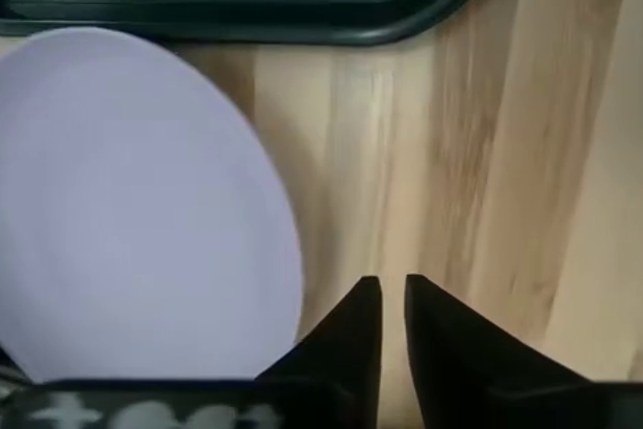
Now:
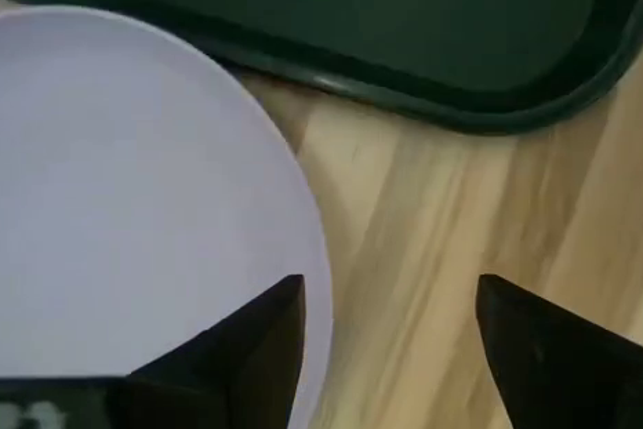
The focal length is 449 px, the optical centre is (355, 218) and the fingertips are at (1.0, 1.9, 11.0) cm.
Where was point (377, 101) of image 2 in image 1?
[303, 41]
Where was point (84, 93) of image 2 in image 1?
[90, 95]
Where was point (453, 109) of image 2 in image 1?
[365, 28]
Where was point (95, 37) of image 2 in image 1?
[80, 50]
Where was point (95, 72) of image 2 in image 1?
[91, 76]
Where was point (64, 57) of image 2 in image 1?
[66, 71]
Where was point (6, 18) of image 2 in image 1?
[11, 55]
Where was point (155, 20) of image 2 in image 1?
[121, 20]
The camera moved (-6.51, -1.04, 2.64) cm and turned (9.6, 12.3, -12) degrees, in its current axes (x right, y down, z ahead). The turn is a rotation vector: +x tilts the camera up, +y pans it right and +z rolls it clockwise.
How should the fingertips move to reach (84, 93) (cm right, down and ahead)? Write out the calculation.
Same point in image 1: (90, 95)
Lens distortion: small
Corrected for the turn = (90, 95) rotated by (-9.6, -12.3, 12) degrees = (-14, 91)
Disparity in x = -14 - 84 = -98 px
Pixels from centre = -14 - 355 = -369 px
Depth = (focal length * move right - pixels from centre * move ahead) / disparity = (449 * (-6.51) - (-369) * 2.64) / (-98) = (-2922.99 - (-974.16)) / (-98) = -1948.83 / (-98) = 19.9 cm
Right of the camera = (x - centre x) * depth / focal length = (84 - 355) * 19.9 / 449 = -12.0 cm
Down from the camera = (y - centre y) * depth / focal length = (93 - 218) * 19.9 / 449 = -5.5 cm
Offset = (right, down, depth) - fingertips = (-12.0, -5.5, 19.9) - (1.0, 1.9, 11.0) = (-13.0, -7.4, 8.9) cm
Would the fingertips close on that exact spot? no
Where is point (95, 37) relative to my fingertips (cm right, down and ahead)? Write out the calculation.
Same point in image 1: (80, 50)
Lens distortion: small
Corrected for the turn = (80, 50) rotated by (-9.6, -12.3, 12) degrees = (-10, 44)
Disparity in x = -10 - 95 = -105 px
Pixels from centre = -10 - 355 = -365 px
Depth = (focal length * move right - pixels from centre * move ahead) / disparity = (449 * (-6.51) - (-365) * 2.64) / (-105) = (-2922.99 - (-963.6)) / (-105) = -1959.39 / (-105) = 18.7 cm
Right of the camera ≈ -11.0 cm
Down from the camera ≈ -7.6 cm
Offset = (right, down, depth) - fingertips = (-11.0, -7.6, 18.7) - (1.0, 1.9, 11.0) = (-12.0, -9.5, 7.7) cm
Would the fingertips close on that exact spot? no
